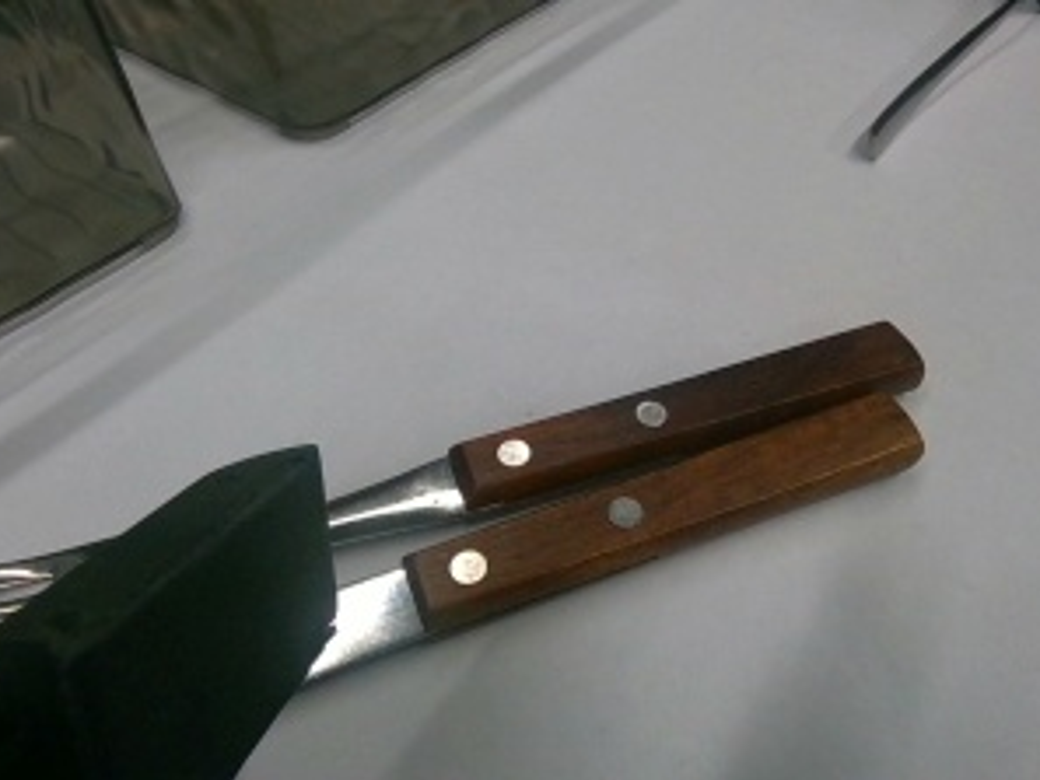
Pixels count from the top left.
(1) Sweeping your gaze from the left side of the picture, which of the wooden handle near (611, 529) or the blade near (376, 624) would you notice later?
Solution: The wooden handle.
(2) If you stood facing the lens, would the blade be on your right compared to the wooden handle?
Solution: Yes.
